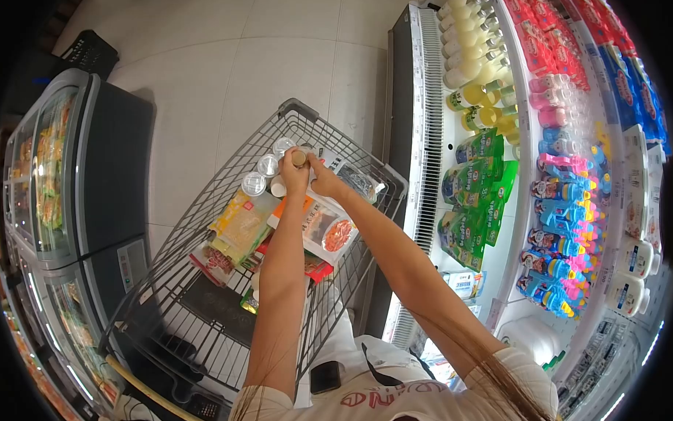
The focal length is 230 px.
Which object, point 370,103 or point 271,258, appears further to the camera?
point 370,103

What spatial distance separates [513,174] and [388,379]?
0.80m

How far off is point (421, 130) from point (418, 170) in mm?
158

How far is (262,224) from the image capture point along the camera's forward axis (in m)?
0.66

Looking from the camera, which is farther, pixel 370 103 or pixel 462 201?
pixel 370 103

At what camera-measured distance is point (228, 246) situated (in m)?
0.60

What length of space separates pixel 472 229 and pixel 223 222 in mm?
775

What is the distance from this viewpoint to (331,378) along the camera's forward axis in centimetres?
43.4

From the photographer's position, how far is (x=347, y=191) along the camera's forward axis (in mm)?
448

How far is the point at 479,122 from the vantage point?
0.68 metres

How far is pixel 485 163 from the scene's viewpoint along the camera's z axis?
62.7 centimetres

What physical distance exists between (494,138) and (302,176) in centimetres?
65.4

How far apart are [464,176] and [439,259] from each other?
356 mm

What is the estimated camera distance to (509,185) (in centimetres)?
64.3

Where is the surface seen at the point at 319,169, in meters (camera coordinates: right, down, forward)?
(-0.039, -0.096, 0.521)

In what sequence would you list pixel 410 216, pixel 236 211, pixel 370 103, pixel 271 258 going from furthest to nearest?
pixel 370 103 → pixel 410 216 → pixel 236 211 → pixel 271 258

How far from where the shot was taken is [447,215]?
78.3 cm

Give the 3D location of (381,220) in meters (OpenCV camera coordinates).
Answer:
(0.076, 0.017, 0.373)

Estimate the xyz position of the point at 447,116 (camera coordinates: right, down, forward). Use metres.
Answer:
(0.451, -0.382, 0.779)

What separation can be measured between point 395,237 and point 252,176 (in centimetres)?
43.7

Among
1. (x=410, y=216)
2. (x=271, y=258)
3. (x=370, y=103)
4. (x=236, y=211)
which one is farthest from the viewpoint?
(x=370, y=103)

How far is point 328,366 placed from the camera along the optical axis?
477 mm
